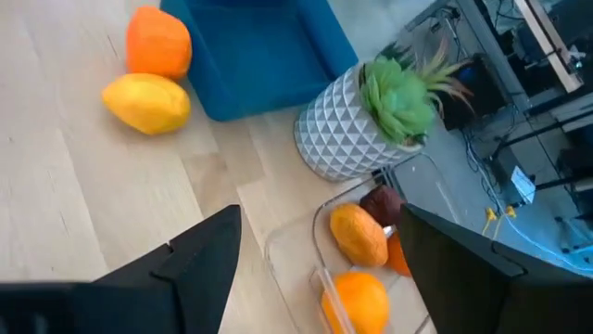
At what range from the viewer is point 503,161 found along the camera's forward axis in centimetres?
341.1

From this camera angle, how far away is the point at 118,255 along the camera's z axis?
260mm

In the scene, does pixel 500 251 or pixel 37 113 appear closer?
pixel 500 251

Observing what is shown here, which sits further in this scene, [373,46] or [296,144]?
[373,46]

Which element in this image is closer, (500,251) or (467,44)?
(500,251)

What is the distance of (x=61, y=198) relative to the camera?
9.90 inches

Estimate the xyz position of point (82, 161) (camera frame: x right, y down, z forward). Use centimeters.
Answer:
(-19.2, -0.3, 26.9)

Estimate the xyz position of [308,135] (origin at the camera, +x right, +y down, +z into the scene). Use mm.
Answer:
(17, -39, 400)

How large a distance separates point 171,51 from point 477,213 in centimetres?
302.2

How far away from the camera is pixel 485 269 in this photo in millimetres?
65

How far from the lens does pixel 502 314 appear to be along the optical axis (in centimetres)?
6.1

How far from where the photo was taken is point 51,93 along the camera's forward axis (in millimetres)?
274

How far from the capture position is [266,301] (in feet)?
1.049

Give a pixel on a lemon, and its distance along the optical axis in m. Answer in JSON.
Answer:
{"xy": [146, 103], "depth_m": 0.274}

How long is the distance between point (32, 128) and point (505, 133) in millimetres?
4131

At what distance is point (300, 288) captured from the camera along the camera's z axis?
1.144 ft

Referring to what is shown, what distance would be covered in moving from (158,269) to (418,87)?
0.340 m

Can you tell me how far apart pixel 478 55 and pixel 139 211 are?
3130mm
